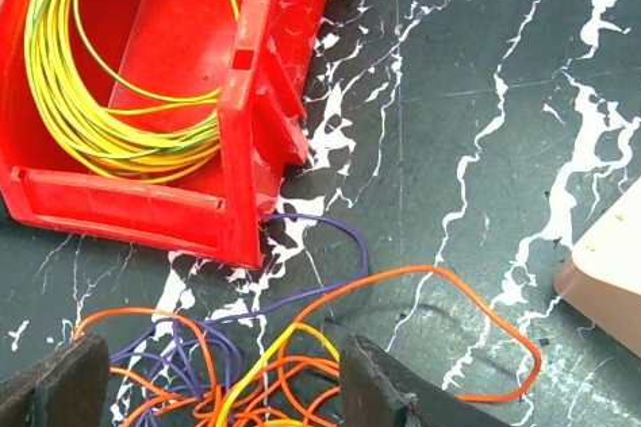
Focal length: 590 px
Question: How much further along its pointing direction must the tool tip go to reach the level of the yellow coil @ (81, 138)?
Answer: It's 11.8 cm.

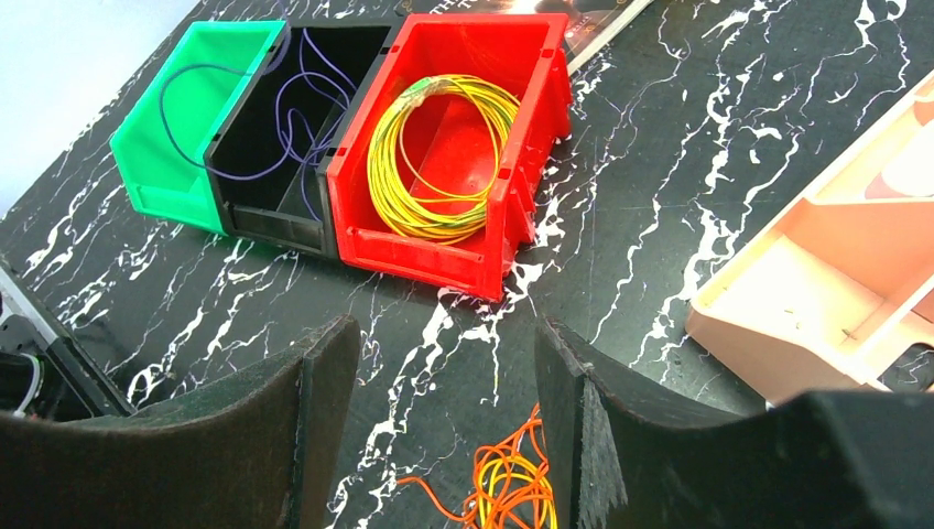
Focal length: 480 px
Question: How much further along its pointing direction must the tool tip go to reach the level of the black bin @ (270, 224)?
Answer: It's 17.4 cm.

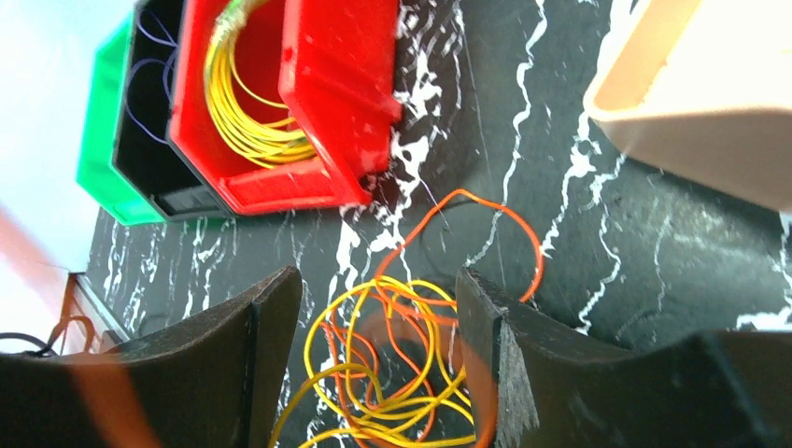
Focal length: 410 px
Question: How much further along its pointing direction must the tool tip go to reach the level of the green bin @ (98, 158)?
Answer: It's 23.3 cm.

